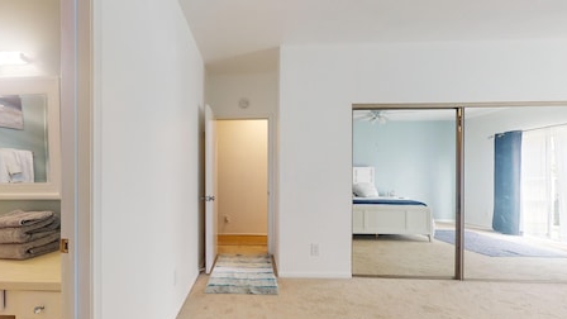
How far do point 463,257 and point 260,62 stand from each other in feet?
10.5

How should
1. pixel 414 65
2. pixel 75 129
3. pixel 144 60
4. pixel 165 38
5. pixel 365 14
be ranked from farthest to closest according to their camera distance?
1. pixel 414 65
2. pixel 365 14
3. pixel 165 38
4. pixel 144 60
5. pixel 75 129

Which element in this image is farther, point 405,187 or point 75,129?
point 405,187

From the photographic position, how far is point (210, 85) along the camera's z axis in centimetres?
432

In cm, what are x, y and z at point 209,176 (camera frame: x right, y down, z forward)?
(-85, 19, 343)

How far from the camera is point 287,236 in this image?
11.4ft

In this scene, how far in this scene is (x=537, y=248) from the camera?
3875 millimetres

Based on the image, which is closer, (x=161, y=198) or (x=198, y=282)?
(x=161, y=198)

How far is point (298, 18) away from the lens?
297cm

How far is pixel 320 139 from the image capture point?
357cm

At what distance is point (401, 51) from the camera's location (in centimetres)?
370

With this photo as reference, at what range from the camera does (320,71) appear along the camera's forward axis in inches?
143

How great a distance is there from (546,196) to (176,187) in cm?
390

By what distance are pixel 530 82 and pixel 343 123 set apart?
1.94 metres

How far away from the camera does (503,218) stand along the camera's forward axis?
3.91 metres

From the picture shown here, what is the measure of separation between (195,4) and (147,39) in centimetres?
100

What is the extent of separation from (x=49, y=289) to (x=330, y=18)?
2.95m

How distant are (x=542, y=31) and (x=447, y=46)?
0.79 m

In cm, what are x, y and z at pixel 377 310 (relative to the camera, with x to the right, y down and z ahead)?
(76, 127, 270)

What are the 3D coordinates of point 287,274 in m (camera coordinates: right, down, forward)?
(0.02, 1.26, 3.43)

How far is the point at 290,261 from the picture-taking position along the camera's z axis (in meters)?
3.45

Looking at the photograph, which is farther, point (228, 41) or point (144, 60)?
point (228, 41)

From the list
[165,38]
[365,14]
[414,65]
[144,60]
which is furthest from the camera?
[414,65]
